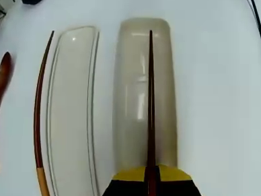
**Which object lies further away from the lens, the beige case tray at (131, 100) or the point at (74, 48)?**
point at (74, 48)

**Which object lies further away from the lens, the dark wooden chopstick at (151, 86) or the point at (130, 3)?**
point at (130, 3)

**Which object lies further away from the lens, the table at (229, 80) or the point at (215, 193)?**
table at (229, 80)

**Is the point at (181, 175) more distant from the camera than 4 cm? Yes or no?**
Yes

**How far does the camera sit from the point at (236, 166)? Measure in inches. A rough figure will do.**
4

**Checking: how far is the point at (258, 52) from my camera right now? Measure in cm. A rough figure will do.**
14

